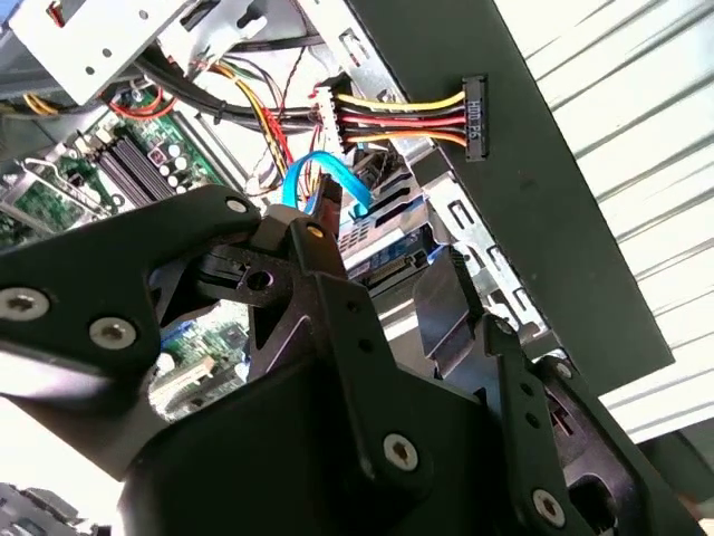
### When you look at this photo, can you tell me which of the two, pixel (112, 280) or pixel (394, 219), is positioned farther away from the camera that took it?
pixel (394, 219)

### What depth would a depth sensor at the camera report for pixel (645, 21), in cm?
27.7

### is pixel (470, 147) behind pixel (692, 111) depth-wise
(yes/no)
no

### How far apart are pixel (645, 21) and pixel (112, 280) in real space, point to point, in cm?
34.2

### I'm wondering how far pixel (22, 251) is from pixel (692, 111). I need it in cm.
37.9

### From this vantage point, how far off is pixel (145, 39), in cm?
15.4

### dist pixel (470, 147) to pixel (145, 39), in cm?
11.9

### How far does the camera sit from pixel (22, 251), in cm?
6.8

